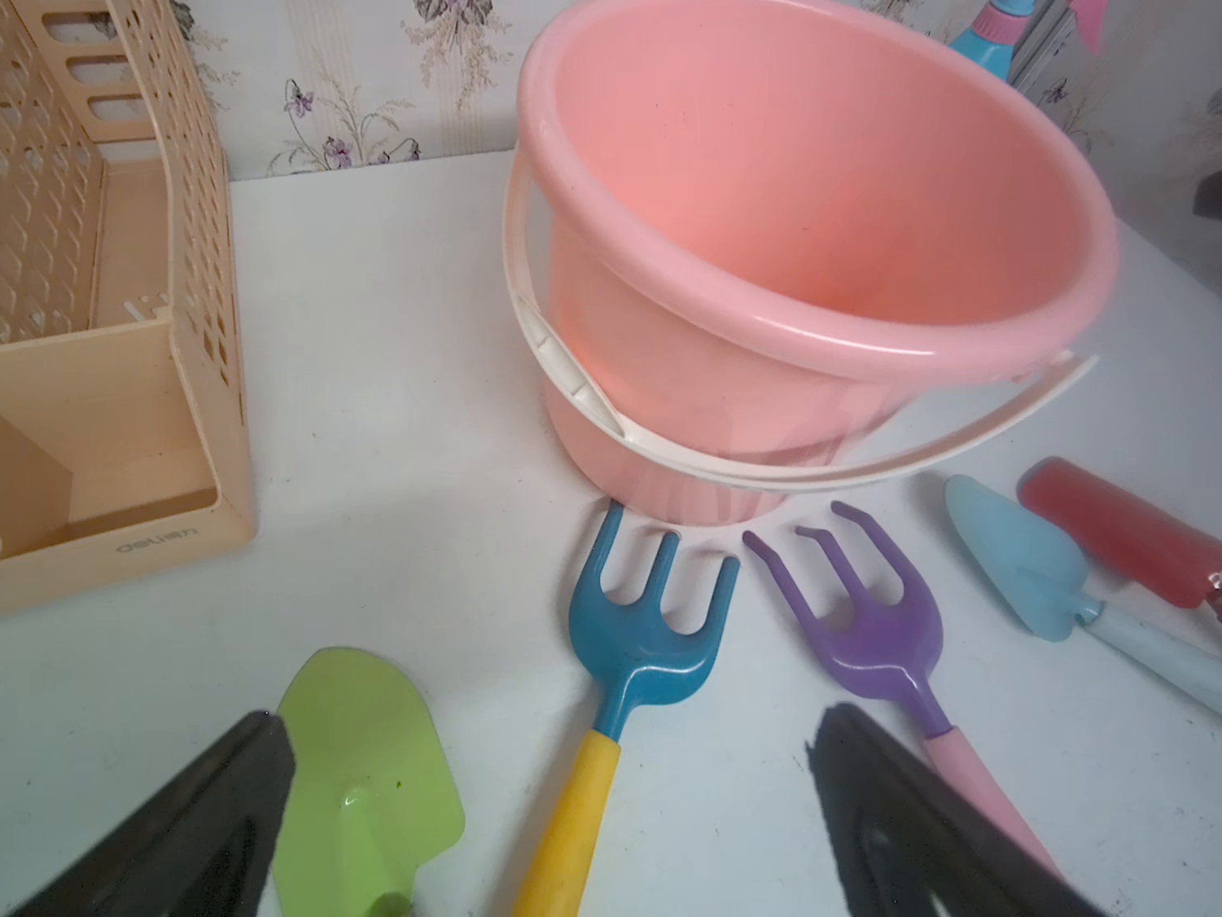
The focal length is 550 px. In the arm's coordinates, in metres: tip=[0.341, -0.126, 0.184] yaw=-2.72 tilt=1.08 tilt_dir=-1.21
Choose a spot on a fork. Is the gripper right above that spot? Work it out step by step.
Fork: pixel (882, 657)
Going straight down, the gripper lands at: (508, 791)
Gap right in the image ~ 0.179 m
Gap up in the image ~ 0.052 m
Image right, in the arm's axes = (cos(yaw), sin(yaw)) = (cos(-2.72), sin(-2.72)) = (-0.912, -0.409)
Image up, in the arm's axes = (-sin(yaw), cos(yaw)) = (0.409, -0.912)
Move = gap right * image right + gap up * image up = 0.179 * (-0.912, -0.409) + 0.052 * (0.409, -0.912) = (-0.142, -0.121) m
New position = tip + move = (0.341, -0.126) + (-0.142, -0.121) = (0.199, -0.247) m
Length of the move = sqrt((-0.142)**2 + (-0.121)**2) = 0.187 m
Lined up (within 0.02 m)? 0.187 >= 0.02, so no
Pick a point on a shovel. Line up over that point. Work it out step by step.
Shovel: pixel (371, 817)
Going straight down, the gripper lands at: (508, 791)
Gap right in the image ~ -0.054 m
Gap up in the image ~ -0.009 m
Image right, in the arm's axes = (cos(yaw), sin(yaw)) = (cos(-2.72), sin(-2.72)) = (-0.912, -0.409)
Image up, in the arm's axes = (-sin(yaw), cos(yaw)) = (0.409, -0.912)
Move = gap right * image right + gap up * image up = -0.054 * (-0.912, -0.409) + (-0.009) * (0.409, -0.912) = (0.046, 0.030) m
New position = tip + move = (0.341, -0.126) + (0.046, 0.030) = (0.387, -0.096) m
Length of the move = sqrt(0.046**2 + 0.030**2) = 0.055 m
Already lined up (within 0.02 m)? 0.055 >= 0.02, so no
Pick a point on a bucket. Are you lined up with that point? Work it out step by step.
Bucket: pixel (833, 233)
Going straight down, the gripper lands at: (508, 791)
Gap right in the image ~ 0.162 m
Gap up in the image ~ 0.240 m
Image right, in the arm's axes = (cos(yaw), sin(yaw)) = (cos(-2.72), sin(-2.72)) = (-0.912, -0.409)
Image up, in the arm's axes = (-sin(yaw), cos(yaw)) = (0.409, -0.912)
Move = gap right * image right + gap up * image up = 0.162 * (-0.912, -0.409) + 0.240 * (0.409, -0.912) = (-0.050, -0.285) m
New position = tip + move = (0.341, -0.126) + (-0.050, -0.285) = (0.291, -0.411) m
Length of the move = sqrt((-0.050)**2 + (-0.285)**2) = 0.289 m
Lined up (within 0.02 m)? 0.289 >= 0.02, so no
